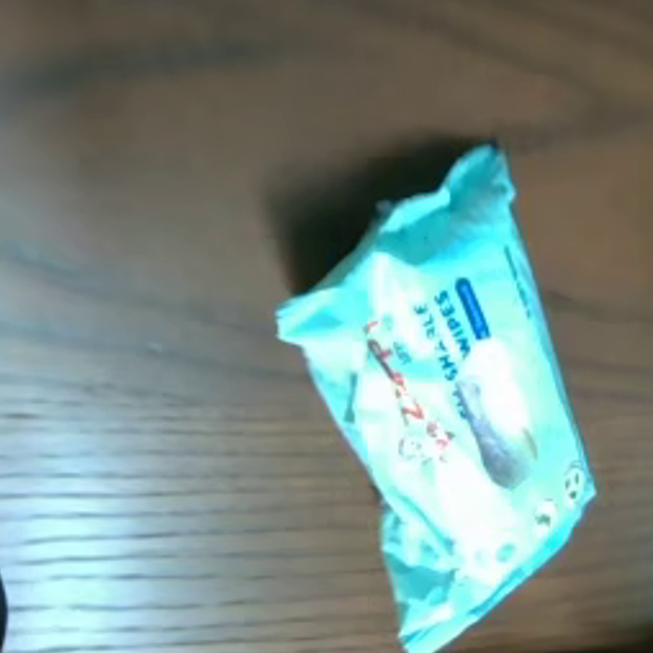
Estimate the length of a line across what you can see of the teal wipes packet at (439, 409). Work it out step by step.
Real size ≈ 6.0 cm
Endpoints: (353, 444), (556, 363)
Apparent size = √((556 − 353)² + (444 − 363)²) = 219 px
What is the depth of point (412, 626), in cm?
22.5
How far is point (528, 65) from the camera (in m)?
0.236
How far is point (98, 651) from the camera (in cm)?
23.1
